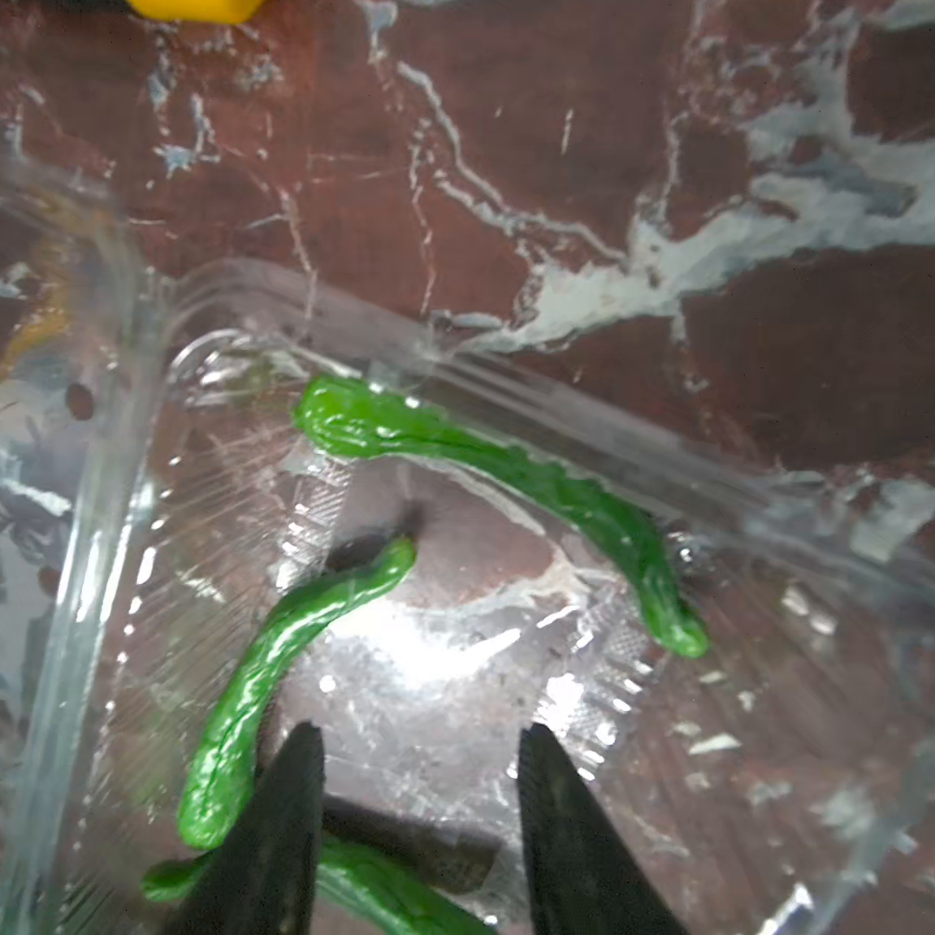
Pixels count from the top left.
After going 1.4 centimeters forward, am I still short of the small green pepper at pixel <217, 790>? (Y/N)
Y

Tell me if the tool tip is pointed at the small green pepper at pixel <217, 790> with no more than 5 centimeters of miss. (Y/N)
N

